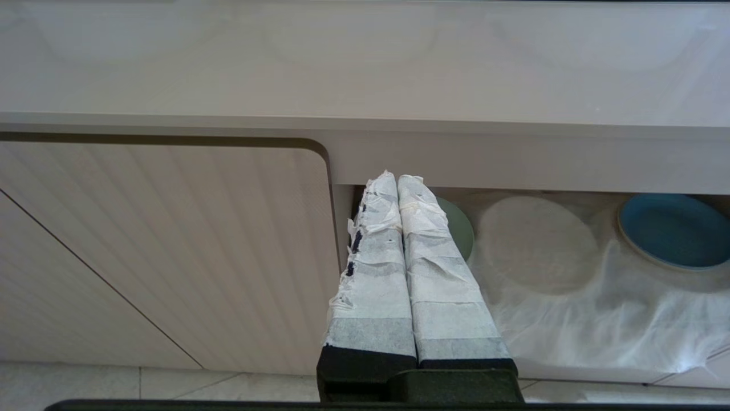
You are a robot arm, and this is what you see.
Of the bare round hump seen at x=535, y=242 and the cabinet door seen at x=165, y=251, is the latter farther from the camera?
Nope.
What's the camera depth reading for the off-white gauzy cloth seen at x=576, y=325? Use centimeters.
Approx. 68.1 centimetres.
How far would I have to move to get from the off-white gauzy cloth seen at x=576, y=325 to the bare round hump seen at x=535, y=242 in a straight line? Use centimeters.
Approx. 16.7 centimetres.
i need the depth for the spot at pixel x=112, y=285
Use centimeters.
Approx. 60.2 centimetres.
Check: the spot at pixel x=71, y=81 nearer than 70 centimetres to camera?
Yep.
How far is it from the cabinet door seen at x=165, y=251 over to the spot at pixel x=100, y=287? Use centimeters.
Approx. 20.7 centimetres.
